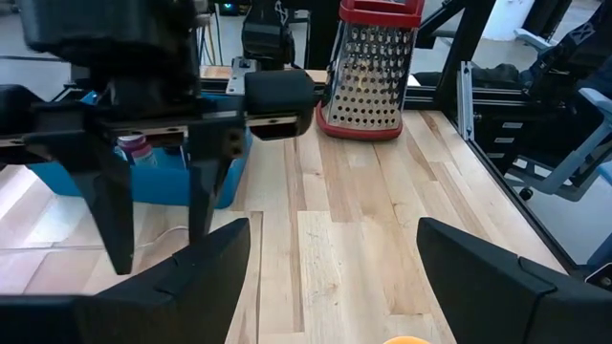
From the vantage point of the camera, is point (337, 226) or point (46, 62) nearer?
point (337, 226)

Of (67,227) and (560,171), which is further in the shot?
(560,171)

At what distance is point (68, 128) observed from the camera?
5.83 inches

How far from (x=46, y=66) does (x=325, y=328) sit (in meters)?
3.262

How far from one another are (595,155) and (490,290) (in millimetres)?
1384

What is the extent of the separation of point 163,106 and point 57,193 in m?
0.340

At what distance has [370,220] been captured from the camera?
40.4 centimetres

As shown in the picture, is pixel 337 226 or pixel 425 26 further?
pixel 425 26

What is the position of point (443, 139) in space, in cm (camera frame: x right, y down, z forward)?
(24.6, -6.4, 56.4)

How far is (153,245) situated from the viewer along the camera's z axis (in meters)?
0.350

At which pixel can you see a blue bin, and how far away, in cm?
(158, 177), 35.6 cm

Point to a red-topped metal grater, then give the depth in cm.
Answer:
[368,72], 47.1 cm

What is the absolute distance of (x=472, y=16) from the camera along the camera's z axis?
52.9cm

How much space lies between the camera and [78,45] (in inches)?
4.61

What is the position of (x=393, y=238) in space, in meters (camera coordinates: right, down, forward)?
(0.105, 0.079, 0.383)

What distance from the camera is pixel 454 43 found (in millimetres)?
565

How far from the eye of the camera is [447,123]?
61.1 centimetres

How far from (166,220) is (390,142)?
37.4 centimetres

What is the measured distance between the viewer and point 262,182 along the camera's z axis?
44.3 centimetres
